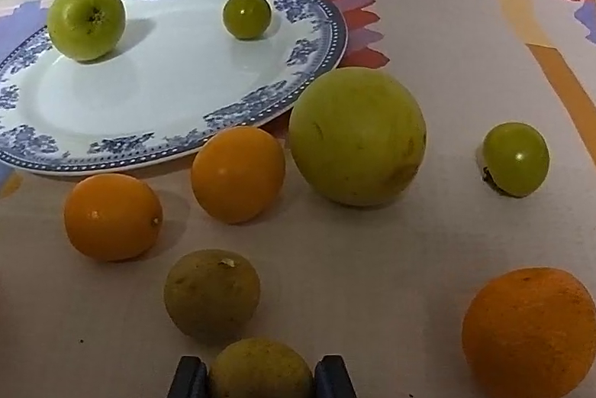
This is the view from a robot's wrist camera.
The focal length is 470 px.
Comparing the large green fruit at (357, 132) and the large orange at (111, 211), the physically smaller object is the large orange.
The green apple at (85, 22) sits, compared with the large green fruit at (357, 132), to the left in the photo.
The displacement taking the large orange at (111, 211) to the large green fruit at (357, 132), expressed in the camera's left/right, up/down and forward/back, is 3 inches right, 1 inch up and 0 inches back.
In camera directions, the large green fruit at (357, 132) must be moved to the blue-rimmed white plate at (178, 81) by 3 inches left, 2 inches up and 4 inches forward.
